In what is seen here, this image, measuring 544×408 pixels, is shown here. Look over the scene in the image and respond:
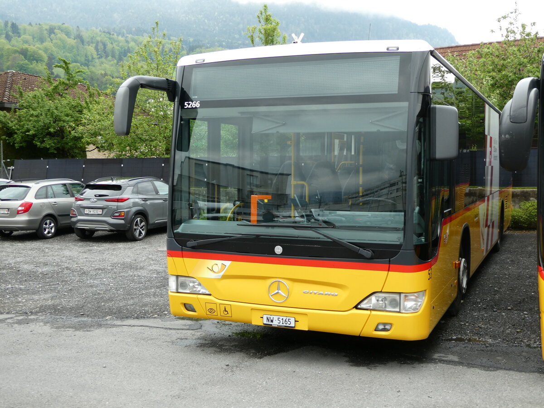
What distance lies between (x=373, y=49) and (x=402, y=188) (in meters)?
1.20

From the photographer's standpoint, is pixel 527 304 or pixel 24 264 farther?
pixel 24 264

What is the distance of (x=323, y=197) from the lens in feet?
16.2

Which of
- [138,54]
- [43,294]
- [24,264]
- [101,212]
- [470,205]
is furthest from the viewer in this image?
[138,54]

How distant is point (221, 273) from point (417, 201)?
1.88 m

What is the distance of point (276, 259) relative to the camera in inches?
199

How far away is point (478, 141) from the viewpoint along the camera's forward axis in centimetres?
786

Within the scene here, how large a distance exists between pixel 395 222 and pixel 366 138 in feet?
2.41

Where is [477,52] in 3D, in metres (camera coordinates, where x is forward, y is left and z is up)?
(21.52, -7.65, 5.65)

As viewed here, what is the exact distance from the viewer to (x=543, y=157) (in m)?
4.42

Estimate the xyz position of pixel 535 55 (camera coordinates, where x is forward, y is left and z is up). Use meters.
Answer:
(18.97, -8.65, 4.90)

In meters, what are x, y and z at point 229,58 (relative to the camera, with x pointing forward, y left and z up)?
(5.34, 0.39, 1.35)

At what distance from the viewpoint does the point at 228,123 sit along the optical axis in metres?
5.29

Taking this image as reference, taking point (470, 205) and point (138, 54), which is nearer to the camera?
point (470, 205)

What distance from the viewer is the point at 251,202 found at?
203 inches

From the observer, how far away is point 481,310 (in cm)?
722

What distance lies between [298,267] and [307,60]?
1809mm

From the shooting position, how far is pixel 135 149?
2536 cm

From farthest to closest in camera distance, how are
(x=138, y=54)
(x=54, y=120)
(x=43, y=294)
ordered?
(x=54, y=120) → (x=138, y=54) → (x=43, y=294)

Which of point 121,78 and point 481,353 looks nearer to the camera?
point 481,353

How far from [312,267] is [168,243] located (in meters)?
1.47

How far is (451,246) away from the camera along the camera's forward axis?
6098 millimetres

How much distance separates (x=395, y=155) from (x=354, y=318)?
1.41 meters
